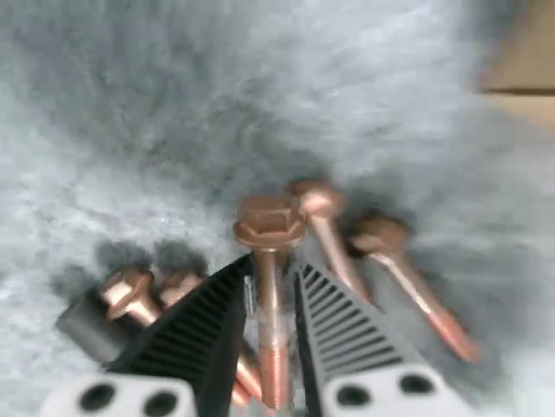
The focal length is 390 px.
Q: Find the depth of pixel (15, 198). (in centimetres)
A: Maybe 13.4 centimetres.
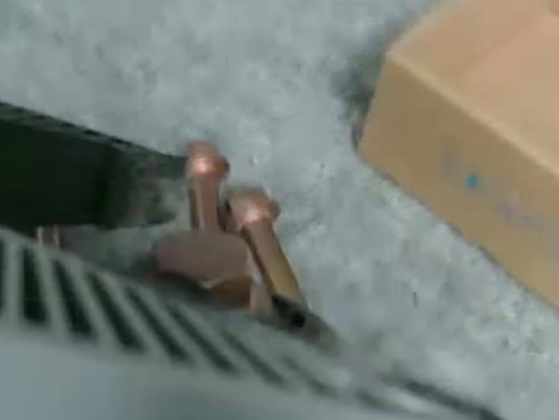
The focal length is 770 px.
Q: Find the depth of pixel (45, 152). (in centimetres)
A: Maybe 12.5 centimetres.
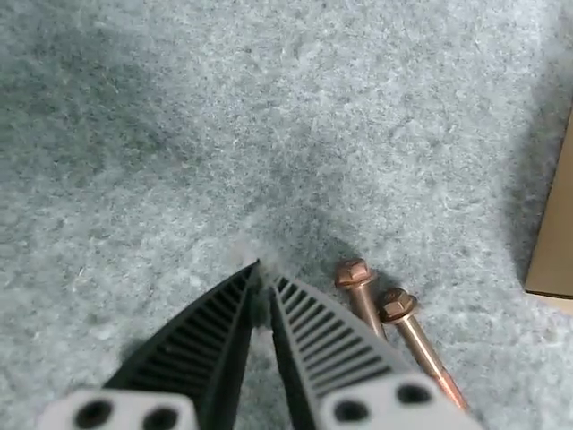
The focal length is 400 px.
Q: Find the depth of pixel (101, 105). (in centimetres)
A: Maybe 18.3 centimetres.
